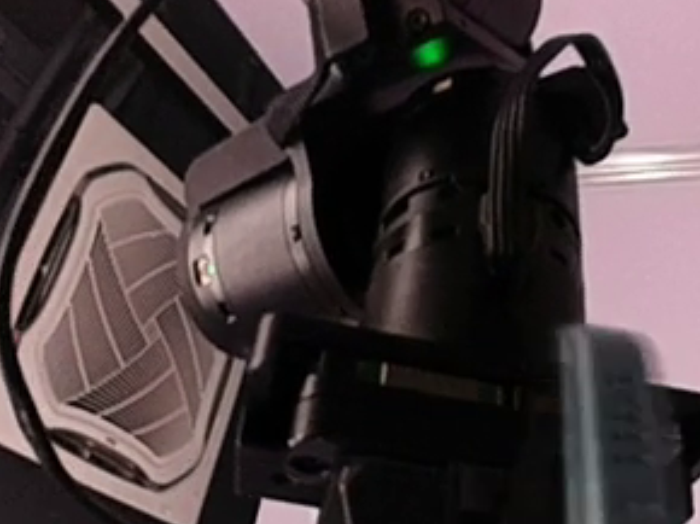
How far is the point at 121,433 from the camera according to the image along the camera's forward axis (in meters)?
2.351

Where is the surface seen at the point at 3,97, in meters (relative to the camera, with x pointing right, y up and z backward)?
(-1.072, 0.504, -2.367)

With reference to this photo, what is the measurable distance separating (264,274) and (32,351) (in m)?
2.063

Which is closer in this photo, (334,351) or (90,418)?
(334,351)

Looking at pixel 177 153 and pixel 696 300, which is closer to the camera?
pixel 696 300

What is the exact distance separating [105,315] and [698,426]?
90.20 inches

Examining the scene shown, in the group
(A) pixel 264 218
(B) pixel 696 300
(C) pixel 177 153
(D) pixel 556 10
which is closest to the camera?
(A) pixel 264 218

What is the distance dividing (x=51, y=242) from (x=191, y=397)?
2.280 ft

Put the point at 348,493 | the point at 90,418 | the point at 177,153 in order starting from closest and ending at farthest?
the point at 348,493 < the point at 90,418 < the point at 177,153

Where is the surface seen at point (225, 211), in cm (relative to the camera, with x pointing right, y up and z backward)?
(-3.9, 1.6, -25.9)

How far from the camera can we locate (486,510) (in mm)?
141

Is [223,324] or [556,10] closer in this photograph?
[223,324]

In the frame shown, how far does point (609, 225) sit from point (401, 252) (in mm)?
842

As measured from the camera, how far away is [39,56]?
2.464 m

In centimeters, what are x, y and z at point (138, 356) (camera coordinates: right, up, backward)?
(-63.4, -27.2, -240.4)

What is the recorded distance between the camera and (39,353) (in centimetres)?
213.6

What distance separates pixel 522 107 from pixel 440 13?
1.33 inches

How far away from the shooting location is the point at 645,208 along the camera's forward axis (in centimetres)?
96.3

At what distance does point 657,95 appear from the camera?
87.0 cm

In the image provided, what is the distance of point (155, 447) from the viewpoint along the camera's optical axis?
2.443 m

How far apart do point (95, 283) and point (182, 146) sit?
56.9cm

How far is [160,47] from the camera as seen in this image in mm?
2360

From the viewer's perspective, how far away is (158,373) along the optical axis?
2466 mm
